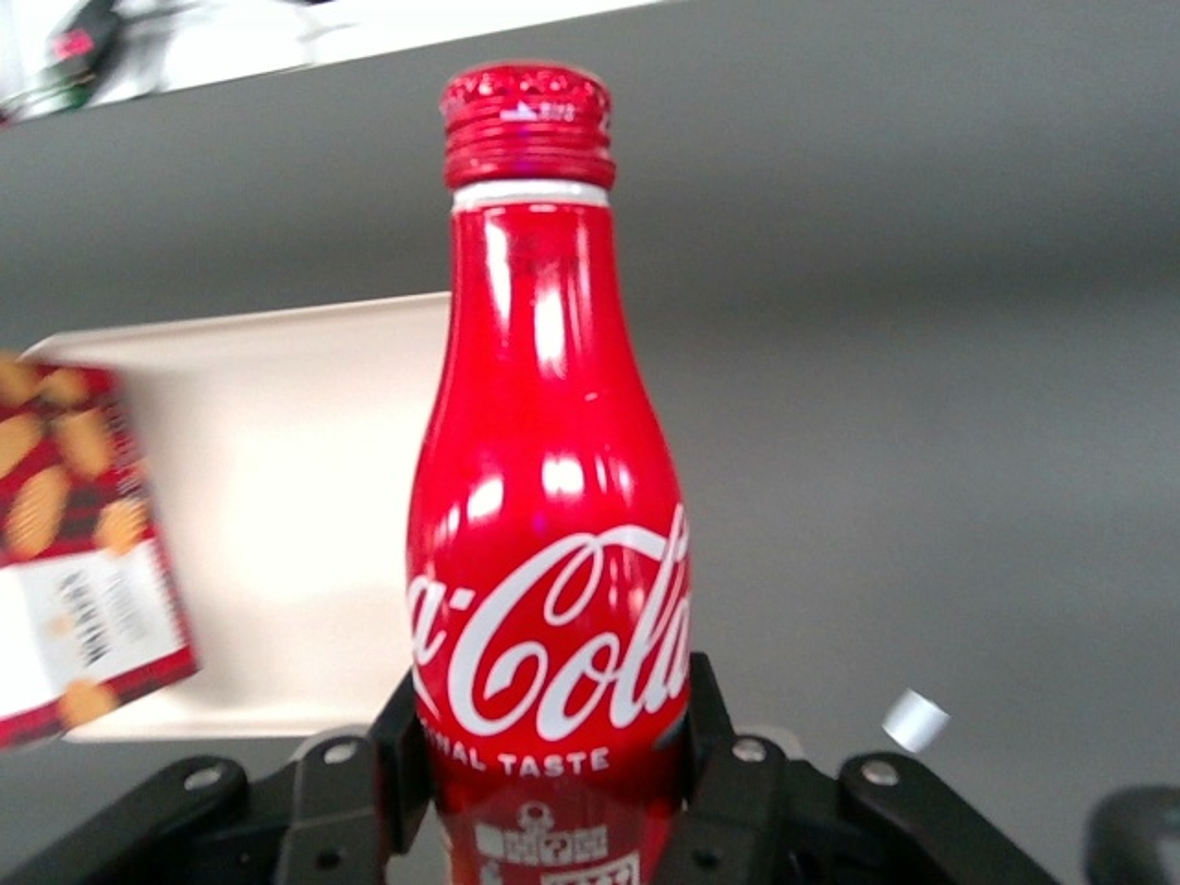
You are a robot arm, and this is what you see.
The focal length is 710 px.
Question: If image x increased to the left instead, would the x of the small white scrap near column 915, row 719 minus the x of the bottle near column 546, row 544 be positive or negative?
Answer: negative

Question: Once the picture is given a quarter turn to the left, is the bottle near column 546, row 544 positioned higher or lower than the small white scrap near column 915, row 719?
Answer: lower

Question: Using a heat-style depth colormap where near is light and far is dark, would the bottle near column 546, row 544 or the small white scrap near column 915, row 719 be the lighter patch? Answer the bottle near column 546, row 544 or the small white scrap near column 915, row 719.
Answer: the bottle

Question: Were both items moved onto the same ray from the camera without changing their distances, which would be the occluded one, the bottle near column 546, row 544 or the small white scrap near column 915, row 719?
Answer: the small white scrap

